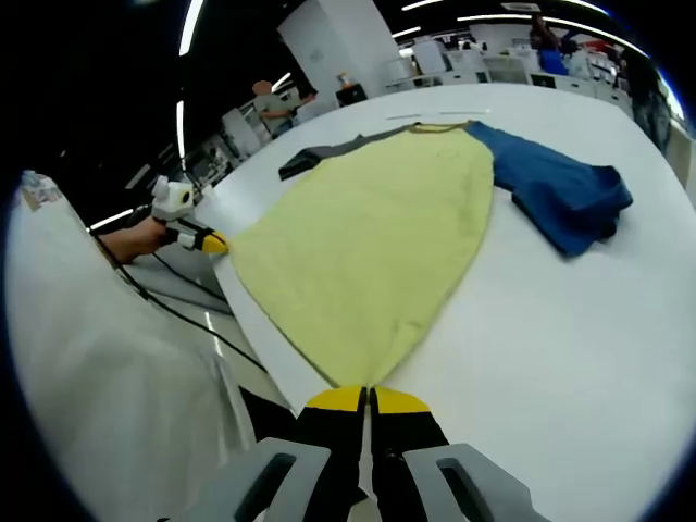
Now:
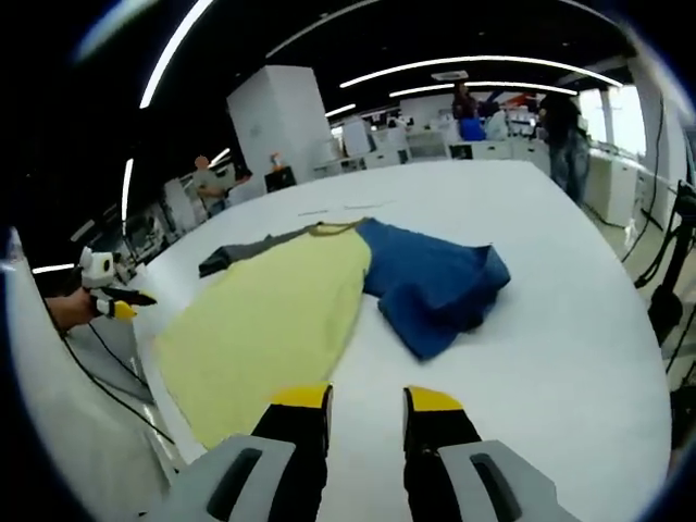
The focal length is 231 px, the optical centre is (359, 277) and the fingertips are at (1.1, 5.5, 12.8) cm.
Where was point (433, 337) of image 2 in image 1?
[575, 236]
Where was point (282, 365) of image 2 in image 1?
[409, 254]
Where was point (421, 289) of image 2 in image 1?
[554, 190]
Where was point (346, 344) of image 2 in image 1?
[484, 233]
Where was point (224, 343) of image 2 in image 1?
[326, 234]
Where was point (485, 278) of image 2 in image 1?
[619, 190]
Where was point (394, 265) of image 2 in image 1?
[515, 166]
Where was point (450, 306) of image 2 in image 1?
[589, 209]
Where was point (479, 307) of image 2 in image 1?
[610, 218]
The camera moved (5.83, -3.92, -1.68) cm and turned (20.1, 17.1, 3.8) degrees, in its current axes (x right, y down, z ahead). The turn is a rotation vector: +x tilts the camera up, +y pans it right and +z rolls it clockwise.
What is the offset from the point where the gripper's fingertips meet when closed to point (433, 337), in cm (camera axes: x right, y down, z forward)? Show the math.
Match in image 1: (575, 236)
Lens distortion: too large to triangulate
Estimated depth ≈ 17.9 cm
Right of the camera ≈ 6.1 cm
Down from the camera ≈ 4.9 cm
Offset = (right, down, depth) - fingertips = (6.1, 4.9, 17.9) - (1.1, 5.5, 12.8) = (5.0, -0.6, 5.1) cm
If I closed now, would that point be between the fingertips? no
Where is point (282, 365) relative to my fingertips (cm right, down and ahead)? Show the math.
Match in image 1: (409, 254)
Lens distortion: too large to triangulate
Estimated depth ≈ 19.3 cm
Right of the camera ≈ -7.1 cm
Down from the camera ≈ 8.1 cm
Offset = (right, down, depth) - fingertips = (-7.1, 8.1, 19.3) - (1.1, 5.5, 12.8) = (-8.2, 2.6, 6.5) cm
If I closed now, would that point be between the fingertips? no
